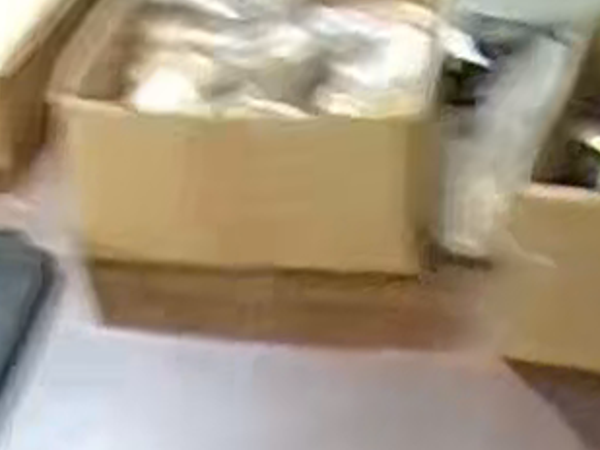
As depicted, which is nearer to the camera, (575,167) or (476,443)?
(476,443)

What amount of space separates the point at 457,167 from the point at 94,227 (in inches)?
9.81

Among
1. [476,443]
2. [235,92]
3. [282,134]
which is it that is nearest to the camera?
[476,443]

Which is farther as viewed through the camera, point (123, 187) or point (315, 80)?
point (315, 80)

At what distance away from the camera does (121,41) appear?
113.9cm

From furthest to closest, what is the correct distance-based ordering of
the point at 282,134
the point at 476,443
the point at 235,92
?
the point at 235,92
the point at 282,134
the point at 476,443

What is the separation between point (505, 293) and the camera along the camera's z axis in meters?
0.95

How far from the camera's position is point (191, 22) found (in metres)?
1.16

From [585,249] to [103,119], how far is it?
0.31 meters

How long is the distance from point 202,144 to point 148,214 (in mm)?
59

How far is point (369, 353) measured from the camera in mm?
980

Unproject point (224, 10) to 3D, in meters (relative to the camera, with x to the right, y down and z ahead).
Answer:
(-0.059, -0.165, 1.165)

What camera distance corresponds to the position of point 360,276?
98.9 centimetres

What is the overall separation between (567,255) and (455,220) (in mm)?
99

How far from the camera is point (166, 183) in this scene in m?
0.98

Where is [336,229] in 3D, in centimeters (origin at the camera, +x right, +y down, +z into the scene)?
(2.4, 0.3, 98.4)

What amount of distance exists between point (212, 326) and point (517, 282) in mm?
207

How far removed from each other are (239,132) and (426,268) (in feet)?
0.49

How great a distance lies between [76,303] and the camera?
3.216 feet

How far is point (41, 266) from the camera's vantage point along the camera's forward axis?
0.99 metres

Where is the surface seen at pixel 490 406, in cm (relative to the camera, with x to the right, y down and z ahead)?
(11.0, 10.6, 87.9)

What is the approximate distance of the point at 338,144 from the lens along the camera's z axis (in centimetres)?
97.0

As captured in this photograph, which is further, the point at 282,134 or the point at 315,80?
the point at 315,80
